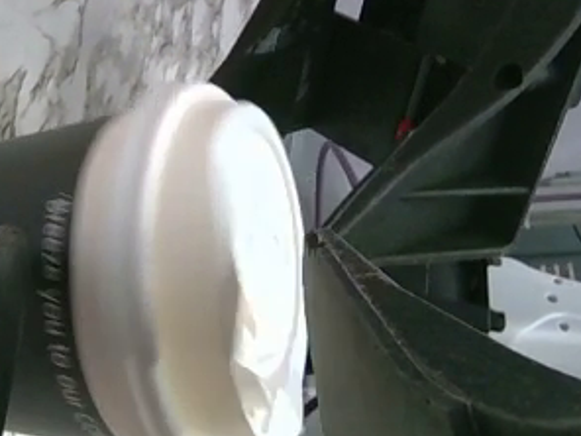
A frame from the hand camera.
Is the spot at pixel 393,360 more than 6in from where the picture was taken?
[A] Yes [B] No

B

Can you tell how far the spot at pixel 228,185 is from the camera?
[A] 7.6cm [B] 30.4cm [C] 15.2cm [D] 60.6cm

C

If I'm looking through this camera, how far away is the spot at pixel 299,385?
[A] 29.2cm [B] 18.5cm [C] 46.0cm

B

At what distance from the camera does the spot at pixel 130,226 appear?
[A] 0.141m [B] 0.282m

A

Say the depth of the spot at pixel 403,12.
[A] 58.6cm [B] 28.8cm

B

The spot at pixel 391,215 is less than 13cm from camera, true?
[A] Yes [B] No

B

